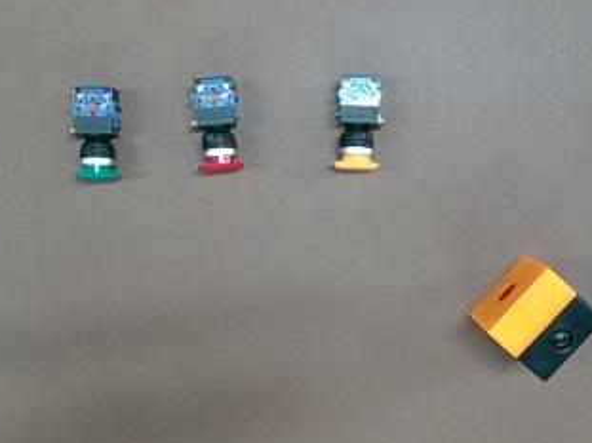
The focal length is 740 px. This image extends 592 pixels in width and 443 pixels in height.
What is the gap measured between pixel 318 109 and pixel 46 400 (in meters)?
0.365

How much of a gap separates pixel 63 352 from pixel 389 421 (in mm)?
306

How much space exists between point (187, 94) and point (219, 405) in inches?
11.16

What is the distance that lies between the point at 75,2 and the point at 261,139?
0.649ft

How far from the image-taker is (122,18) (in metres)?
0.644

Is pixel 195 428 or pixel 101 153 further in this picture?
pixel 195 428

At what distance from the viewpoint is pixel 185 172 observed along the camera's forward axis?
0.656m

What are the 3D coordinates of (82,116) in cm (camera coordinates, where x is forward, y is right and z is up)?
(62.4, -17.8, 8.7)

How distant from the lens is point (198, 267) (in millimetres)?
663

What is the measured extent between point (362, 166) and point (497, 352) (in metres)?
0.212

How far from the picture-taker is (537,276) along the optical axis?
0.586 m

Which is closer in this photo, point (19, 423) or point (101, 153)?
point (101, 153)

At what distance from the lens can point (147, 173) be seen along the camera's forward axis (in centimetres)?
65.7

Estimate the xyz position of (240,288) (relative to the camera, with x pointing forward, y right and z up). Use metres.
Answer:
(0.664, -0.050, -0.061)

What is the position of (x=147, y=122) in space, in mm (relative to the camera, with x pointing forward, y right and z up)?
(652, -130, 86)

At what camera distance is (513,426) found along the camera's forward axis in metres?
0.669

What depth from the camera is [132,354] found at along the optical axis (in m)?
0.672

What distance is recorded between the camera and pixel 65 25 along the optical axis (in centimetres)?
64.6

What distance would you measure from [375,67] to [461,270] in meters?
0.195

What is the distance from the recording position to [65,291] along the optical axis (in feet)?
2.192
